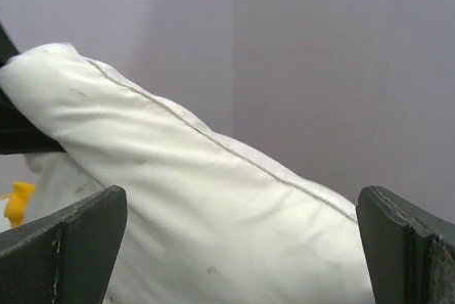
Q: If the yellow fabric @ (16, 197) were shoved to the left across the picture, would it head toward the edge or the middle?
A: the edge
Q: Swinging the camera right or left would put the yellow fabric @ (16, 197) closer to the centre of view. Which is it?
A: left
